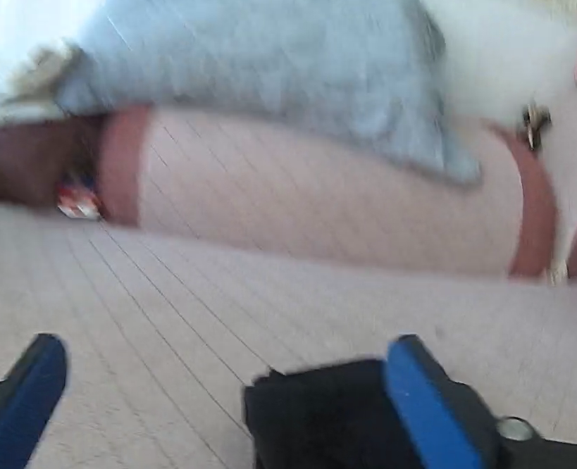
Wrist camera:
### Give an estimate of the distance between pixel 103,378 and pixel 516,338. Report lengths in inches.
19.1

### Give an estimate of the distance between pixel 573,85 and pixel 471,39. Report lengths in inches.
12.2

### Give an estimate of the distance between pixel 421,289 and pixel 257,284. Report lengths in inches.
9.3

### Could you check which is nearer to the camera, pixel 421,289 or pixel 103,378?
pixel 103,378

### What's the camera depth reading for pixel 257,284 (inches)?
21.2

### Which of pixel 573,85 and pixel 516,338 is the camera farther from?
pixel 573,85

